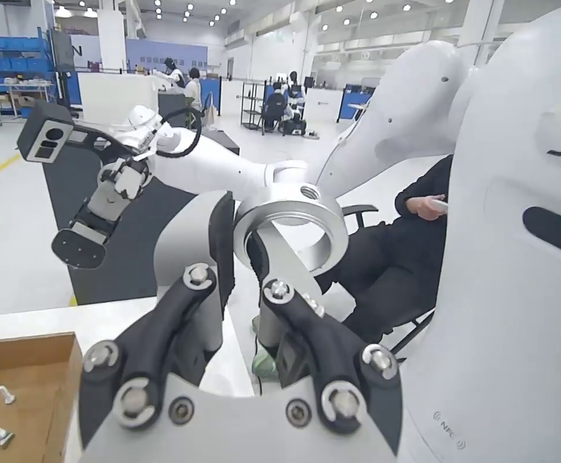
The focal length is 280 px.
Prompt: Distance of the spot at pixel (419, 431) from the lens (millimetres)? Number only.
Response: 332

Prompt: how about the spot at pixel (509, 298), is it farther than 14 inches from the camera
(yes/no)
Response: no

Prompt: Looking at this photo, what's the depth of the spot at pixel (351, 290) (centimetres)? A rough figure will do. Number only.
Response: 127

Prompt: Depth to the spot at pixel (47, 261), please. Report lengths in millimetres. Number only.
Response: 1654

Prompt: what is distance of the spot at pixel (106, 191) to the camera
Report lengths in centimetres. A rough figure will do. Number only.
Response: 30

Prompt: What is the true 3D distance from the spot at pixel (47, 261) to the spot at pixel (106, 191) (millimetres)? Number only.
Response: 1952

